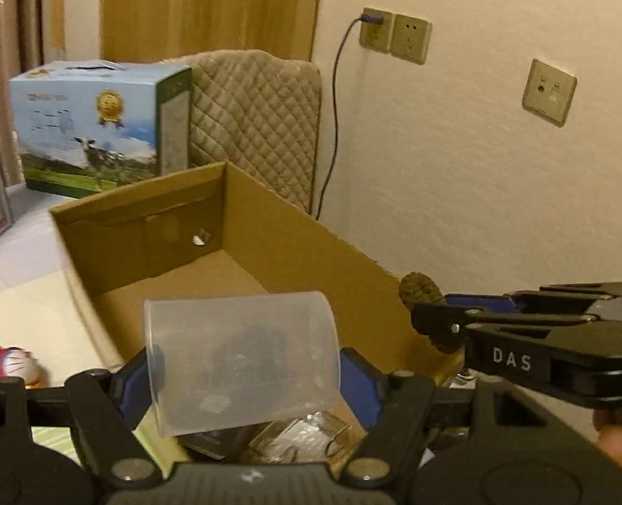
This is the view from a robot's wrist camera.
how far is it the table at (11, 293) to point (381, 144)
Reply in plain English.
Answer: As the crow flies, the table at (11, 293) to point (381, 144) is 29.6 inches.
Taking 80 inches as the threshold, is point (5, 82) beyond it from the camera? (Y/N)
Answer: N
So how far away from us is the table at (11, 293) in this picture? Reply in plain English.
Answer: The distance between the lens and the table at (11, 293) is 15.3 inches.
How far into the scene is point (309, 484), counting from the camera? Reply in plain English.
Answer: Along the camera's viewing axis, point (309, 484) is 2.3 inches out.
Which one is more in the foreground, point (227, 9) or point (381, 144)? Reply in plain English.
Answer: Comparing how far point (227, 9) and point (381, 144) are from the camera, the nearer is point (227, 9).
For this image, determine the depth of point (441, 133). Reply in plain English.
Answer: The z-distance from the camera to point (441, 133) is 29.0 inches.
